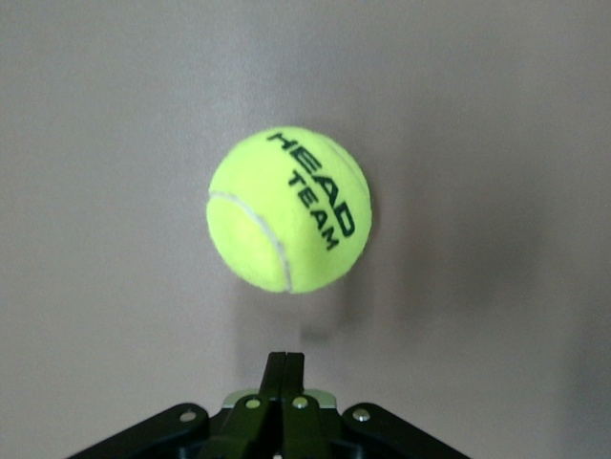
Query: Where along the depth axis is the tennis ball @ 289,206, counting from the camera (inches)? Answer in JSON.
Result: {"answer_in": 5}
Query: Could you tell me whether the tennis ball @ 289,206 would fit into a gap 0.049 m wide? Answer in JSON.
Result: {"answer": false}
